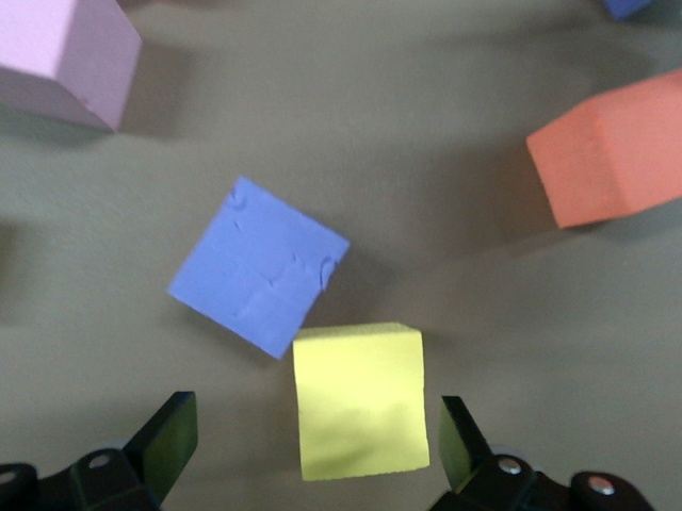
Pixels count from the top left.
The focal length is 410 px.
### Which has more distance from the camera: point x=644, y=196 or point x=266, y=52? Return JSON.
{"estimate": "point x=266, y=52"}

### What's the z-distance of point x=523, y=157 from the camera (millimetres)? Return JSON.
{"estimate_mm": 262}

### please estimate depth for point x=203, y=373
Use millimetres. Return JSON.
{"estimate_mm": 235}

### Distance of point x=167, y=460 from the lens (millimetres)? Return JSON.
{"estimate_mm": 127}

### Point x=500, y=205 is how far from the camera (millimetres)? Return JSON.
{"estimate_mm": 258}

